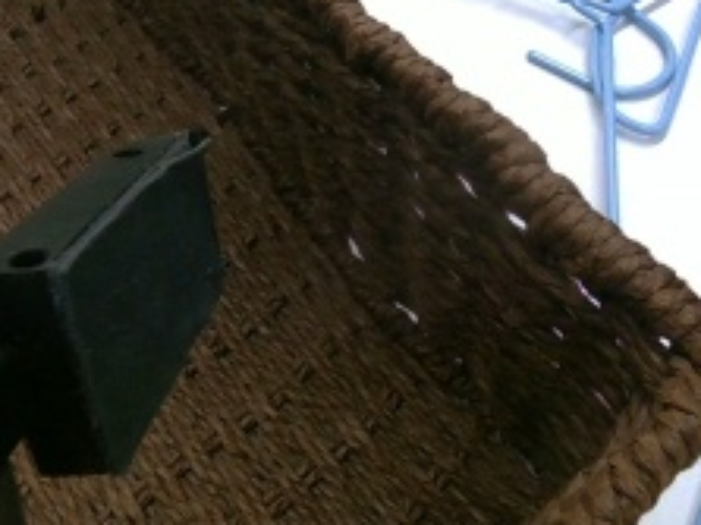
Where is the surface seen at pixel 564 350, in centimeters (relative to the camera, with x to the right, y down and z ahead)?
(4.2, 1.7, 13.0)

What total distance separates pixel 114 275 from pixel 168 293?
0.042ft

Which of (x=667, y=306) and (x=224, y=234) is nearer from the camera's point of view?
(x=667, y=306)

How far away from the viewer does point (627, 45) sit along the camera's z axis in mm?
280

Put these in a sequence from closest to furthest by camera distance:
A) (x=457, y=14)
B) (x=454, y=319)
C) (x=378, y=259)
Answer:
(x=454, y=319)
(x=378, y=259)
(x=457, y=14)

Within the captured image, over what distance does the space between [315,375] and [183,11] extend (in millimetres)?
127

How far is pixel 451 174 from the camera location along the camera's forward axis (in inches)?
5.02

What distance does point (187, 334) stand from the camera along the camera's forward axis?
9.8 cm

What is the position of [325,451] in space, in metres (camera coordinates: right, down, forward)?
(-0.007, 0.055, 0.205)

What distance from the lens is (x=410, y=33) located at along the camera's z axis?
0.294m

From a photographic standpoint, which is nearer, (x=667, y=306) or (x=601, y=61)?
(x=667, y=306)

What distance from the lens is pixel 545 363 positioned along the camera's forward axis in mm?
142

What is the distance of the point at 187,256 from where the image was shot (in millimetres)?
97

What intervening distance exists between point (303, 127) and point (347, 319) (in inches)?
2.63

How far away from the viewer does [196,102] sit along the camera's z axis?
27.7 centimetres

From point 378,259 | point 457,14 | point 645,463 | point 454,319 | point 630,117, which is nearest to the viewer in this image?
point 645,463

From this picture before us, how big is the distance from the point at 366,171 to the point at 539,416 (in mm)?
74

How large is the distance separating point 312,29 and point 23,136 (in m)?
0.176

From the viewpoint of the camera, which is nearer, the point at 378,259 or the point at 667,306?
the point at 667,306

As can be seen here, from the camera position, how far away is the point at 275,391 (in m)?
0.216

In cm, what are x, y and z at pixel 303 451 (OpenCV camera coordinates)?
(-1.3, 5.5, 20.6)

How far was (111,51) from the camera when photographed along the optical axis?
11.56 inches
